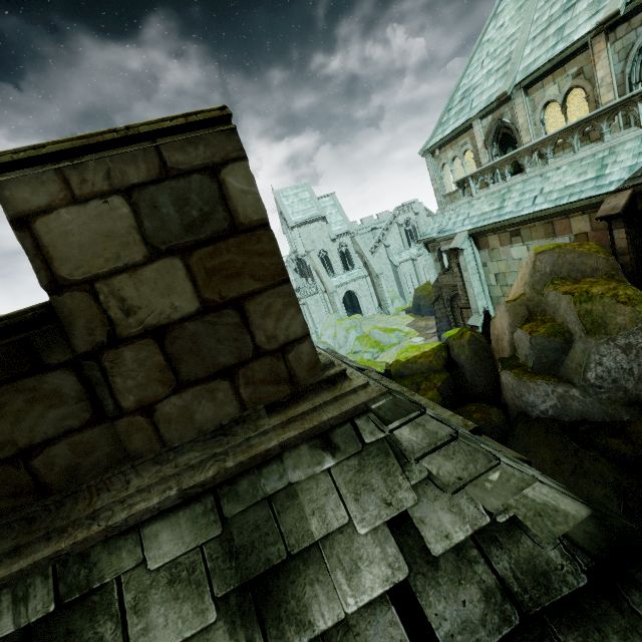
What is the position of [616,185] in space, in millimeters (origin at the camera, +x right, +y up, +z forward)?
(9196, 4231, 9992)

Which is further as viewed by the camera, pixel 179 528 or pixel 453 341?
pixel 453 341

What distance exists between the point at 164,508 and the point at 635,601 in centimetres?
258

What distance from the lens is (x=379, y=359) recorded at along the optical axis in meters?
29.0

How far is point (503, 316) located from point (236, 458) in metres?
12.8

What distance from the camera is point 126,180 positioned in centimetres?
186

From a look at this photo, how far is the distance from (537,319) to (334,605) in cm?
1184

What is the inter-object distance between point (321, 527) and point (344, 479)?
0.28 meters

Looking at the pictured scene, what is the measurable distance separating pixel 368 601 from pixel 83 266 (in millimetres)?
2408

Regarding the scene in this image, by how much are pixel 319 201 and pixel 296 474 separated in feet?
159

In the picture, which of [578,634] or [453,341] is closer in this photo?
[578,634]

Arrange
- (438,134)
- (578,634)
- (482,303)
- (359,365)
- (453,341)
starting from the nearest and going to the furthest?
(578,634)
(359,365)
(453,341)
(482,303)
(438,134)

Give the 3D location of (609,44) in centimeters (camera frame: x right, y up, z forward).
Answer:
(1030, 987, 1147)

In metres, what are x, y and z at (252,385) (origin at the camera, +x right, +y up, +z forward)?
(-0.46, -0.44, 2.16)

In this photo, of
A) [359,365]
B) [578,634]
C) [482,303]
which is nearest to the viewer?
[578,634]

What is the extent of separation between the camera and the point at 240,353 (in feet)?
6.97

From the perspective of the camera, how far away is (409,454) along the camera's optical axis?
2061mm

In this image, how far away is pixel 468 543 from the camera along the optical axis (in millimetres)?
1831

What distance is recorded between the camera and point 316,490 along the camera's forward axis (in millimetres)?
1949

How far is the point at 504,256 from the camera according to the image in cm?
1512

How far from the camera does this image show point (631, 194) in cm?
957

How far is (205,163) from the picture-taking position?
197cm
